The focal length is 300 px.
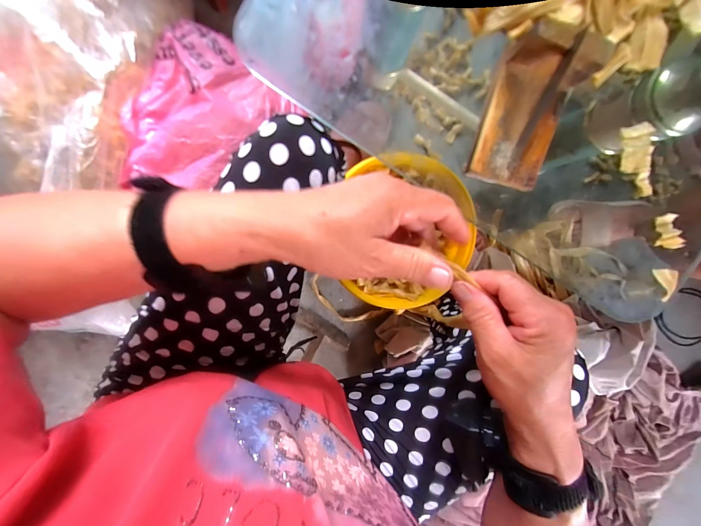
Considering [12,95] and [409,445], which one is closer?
[409,445]

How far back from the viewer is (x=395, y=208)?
0.591 feet

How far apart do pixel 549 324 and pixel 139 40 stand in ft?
2.35

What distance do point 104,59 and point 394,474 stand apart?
0.71 m

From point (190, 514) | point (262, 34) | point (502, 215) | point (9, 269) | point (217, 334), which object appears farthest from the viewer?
point (502, 215)

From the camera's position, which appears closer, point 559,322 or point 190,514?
point 190,514

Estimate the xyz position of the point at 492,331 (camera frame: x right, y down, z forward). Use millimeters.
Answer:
(96, 46, 208)

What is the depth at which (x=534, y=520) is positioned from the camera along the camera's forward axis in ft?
0.71

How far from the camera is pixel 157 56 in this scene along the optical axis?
53.4 cm

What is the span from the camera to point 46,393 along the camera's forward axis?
2.401 ft

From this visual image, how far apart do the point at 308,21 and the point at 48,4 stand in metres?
0.47

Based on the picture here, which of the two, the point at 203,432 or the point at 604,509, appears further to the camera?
the point at 604,509

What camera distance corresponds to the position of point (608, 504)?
29.98 inches

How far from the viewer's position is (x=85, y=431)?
0.20 meters

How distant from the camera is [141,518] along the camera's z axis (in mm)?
123

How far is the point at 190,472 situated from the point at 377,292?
421 millimetres

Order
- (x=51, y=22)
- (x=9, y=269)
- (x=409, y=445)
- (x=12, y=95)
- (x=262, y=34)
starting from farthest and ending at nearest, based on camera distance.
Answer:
1. (x=12, y=95)
2. (x=51, y=22)
3. (x=409, y=445)
4. (x=262, y=34)
5. (x=9, y=269)

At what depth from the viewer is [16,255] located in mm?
162

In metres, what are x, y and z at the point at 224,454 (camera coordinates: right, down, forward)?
(-0.070, 0.107, 0.170)

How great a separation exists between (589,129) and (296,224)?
0.47m

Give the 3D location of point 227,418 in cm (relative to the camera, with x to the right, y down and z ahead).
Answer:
(-7.8, 9.9, 19.3)

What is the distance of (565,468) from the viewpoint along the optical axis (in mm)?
203

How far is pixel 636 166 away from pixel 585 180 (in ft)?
1.73
